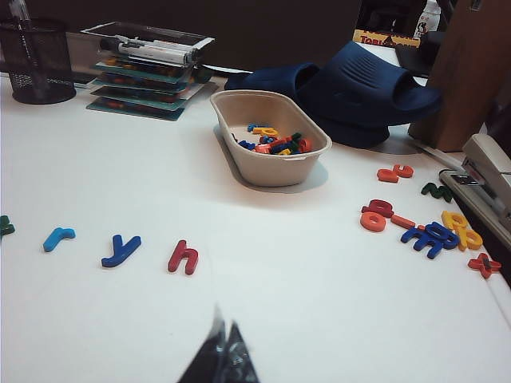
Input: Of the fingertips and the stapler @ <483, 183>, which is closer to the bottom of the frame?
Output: The fingertips.
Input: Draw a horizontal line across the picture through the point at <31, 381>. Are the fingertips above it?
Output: Yes.
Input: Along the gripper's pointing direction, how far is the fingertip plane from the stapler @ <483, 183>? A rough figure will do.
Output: Roughly 29 centimeters.
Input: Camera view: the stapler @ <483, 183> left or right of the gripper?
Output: Right.
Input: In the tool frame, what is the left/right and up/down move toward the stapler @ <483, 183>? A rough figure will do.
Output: Right: 25 centimeters, down: 12 centimeters.
